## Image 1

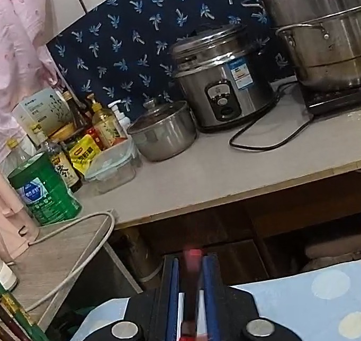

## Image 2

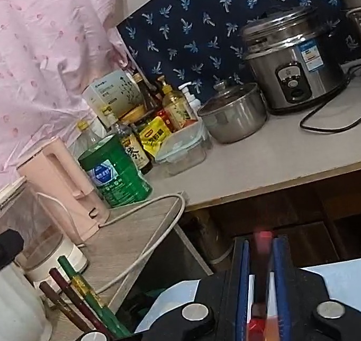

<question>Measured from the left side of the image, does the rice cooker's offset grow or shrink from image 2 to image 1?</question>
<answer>shrink</answer>
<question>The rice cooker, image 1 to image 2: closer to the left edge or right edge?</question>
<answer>right edge</answer>
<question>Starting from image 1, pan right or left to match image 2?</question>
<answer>left</answer>
